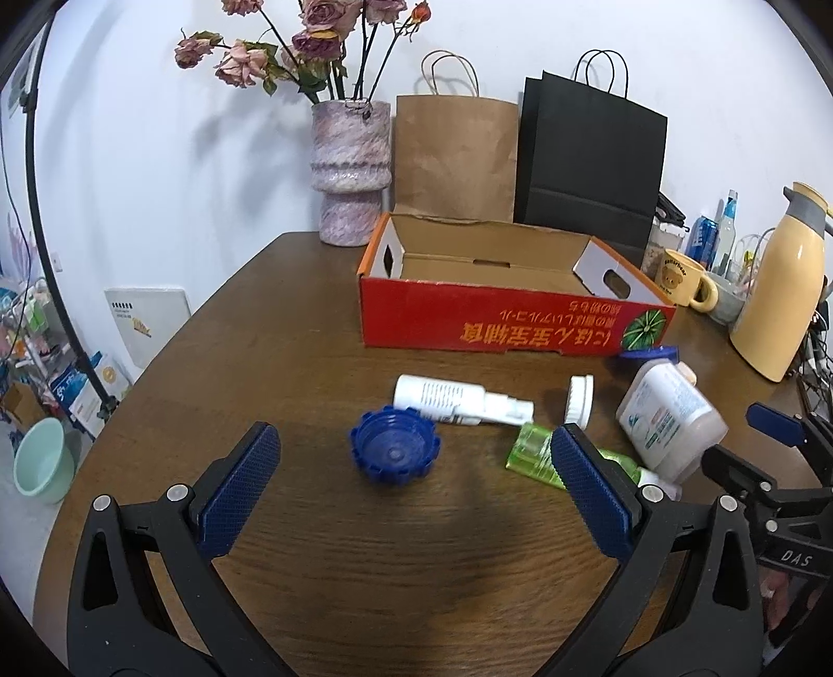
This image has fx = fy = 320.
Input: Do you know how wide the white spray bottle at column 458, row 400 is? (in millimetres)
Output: 28 millimetres
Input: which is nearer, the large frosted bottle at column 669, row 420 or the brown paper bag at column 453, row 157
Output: The large frosted bottle
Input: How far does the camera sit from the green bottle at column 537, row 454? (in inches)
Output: 6.6 inches
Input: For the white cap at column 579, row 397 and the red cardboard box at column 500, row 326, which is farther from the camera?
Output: The red cardboard box
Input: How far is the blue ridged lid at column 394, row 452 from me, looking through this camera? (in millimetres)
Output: 187 millimetres
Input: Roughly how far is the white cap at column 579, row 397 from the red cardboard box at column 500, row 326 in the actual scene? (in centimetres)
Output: 9.6 centimetres
